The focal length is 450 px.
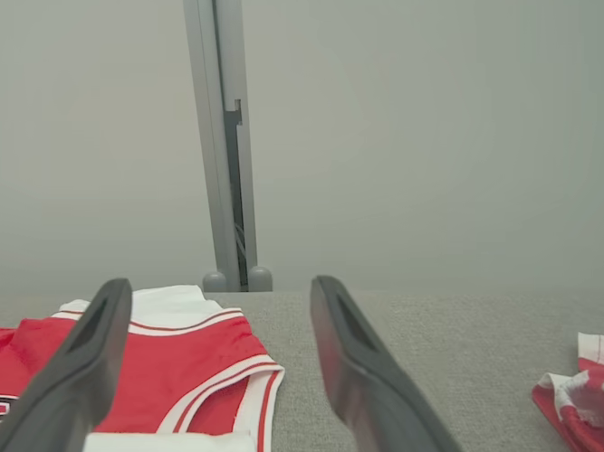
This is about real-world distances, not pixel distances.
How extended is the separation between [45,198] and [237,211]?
0.990ft

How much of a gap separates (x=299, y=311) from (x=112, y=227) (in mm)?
417

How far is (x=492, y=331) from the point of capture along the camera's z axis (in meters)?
0.35

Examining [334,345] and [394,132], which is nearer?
[334,345]

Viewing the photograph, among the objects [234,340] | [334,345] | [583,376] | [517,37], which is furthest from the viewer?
[517,37]

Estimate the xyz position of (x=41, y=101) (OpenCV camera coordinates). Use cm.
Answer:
(-36.8, -18.0, 58.9)

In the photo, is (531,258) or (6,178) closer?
(6,178)

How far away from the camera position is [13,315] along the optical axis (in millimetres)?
367

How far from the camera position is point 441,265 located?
2.386 feet

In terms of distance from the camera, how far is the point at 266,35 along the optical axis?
0.59 metres

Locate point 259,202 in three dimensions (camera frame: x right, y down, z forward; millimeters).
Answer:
(-65, -36, 679)

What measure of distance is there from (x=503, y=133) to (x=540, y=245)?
0.598 ft

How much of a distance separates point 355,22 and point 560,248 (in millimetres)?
438

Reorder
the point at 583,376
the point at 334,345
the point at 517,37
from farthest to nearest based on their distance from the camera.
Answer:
the point at 517,37 > the point at 583,376 > the point at 334,345

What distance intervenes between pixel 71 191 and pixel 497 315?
0.58 meters

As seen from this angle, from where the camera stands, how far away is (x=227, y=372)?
0.27 m

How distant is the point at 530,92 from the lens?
2.072ft

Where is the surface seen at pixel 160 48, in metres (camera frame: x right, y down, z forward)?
(-0.186, -0.235, 0.579)

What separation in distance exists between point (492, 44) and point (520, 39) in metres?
0.03

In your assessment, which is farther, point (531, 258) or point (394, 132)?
point (531, 258)

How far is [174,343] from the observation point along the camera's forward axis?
0.31 m

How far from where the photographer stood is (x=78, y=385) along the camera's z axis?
68mm

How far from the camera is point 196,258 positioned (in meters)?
0.70
